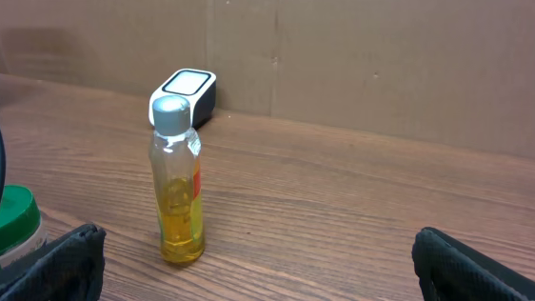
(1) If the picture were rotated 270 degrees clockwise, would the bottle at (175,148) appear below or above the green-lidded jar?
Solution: above
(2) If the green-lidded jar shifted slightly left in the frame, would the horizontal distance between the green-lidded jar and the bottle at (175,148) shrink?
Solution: no
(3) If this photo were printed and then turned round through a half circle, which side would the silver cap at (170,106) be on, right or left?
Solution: right
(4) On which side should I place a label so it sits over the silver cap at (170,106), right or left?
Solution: left
